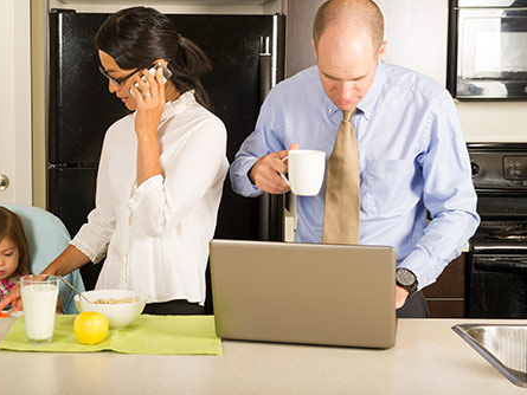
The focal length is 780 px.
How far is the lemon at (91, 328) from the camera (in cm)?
145.5
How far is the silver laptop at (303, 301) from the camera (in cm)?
140.0
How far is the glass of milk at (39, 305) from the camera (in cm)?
145.8
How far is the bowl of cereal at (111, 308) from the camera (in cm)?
157.6
